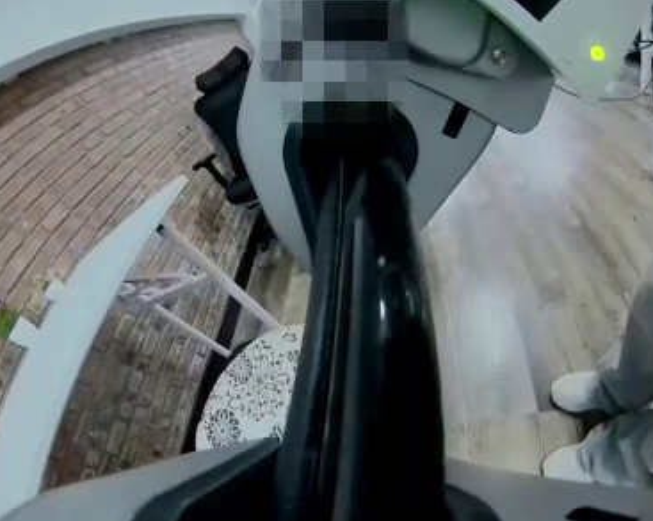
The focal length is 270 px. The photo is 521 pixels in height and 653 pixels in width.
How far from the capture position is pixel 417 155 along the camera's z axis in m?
0.106

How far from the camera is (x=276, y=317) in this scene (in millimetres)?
1227

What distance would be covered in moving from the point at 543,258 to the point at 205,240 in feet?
4.817

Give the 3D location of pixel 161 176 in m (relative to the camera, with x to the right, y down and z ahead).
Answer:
(-0.771, -0.420, 1.140)

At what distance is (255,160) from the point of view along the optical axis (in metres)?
0.112

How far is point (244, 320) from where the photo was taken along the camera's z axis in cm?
131.8

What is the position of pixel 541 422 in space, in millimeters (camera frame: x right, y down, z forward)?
(580, 399, 526)

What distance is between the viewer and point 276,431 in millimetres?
400

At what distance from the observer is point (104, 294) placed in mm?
289

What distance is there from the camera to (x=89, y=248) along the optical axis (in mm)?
753

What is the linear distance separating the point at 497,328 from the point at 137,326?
49.08 inches

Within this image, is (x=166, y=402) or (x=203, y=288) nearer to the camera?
(x=166, y=402)

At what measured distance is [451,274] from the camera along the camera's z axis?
967mm

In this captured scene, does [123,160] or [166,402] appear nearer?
[166,402]

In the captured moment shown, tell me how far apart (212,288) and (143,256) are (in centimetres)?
40.1

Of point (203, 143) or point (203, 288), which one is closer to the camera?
point (203, 288)

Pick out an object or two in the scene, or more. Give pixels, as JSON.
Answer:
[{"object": "white desk", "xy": [54, 361]}]

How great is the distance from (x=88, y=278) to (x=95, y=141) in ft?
2.722
